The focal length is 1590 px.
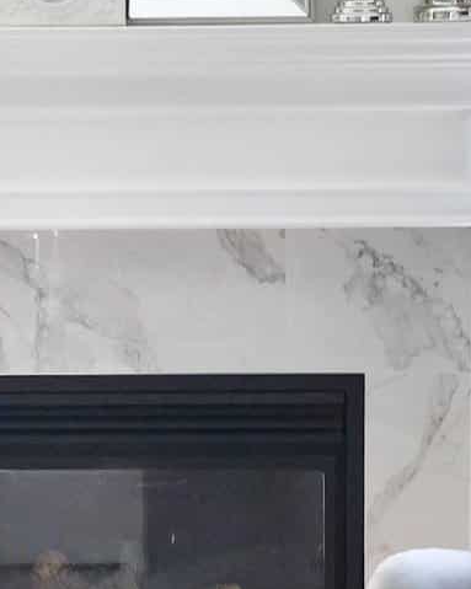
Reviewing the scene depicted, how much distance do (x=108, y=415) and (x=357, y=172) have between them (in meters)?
0.70

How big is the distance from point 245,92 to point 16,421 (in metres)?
0.81

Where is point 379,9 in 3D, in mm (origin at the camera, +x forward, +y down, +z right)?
(2964, -526, 265)

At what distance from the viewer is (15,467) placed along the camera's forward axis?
10.4 feet

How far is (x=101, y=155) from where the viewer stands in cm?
296

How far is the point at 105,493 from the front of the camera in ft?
10.6

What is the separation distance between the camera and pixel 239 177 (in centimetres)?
297

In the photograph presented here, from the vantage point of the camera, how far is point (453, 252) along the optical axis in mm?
3164

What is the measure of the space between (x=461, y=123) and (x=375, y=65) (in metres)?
0.21

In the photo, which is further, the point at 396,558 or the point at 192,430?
the point at 192,430

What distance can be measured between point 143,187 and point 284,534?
79 centimetres

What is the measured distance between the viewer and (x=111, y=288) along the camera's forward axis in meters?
3.15

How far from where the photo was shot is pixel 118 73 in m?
2.91

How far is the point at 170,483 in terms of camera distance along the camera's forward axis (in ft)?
10.6

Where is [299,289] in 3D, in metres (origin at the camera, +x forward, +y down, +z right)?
(3.16, -0.01, 0.13)

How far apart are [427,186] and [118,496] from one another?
0.90m

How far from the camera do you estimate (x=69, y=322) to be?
3147 mm

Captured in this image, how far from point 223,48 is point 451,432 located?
900 mm

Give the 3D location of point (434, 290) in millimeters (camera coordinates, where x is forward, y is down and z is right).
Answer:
(3168, -7, 394)

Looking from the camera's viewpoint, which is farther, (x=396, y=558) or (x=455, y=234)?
(x=455, y=234)
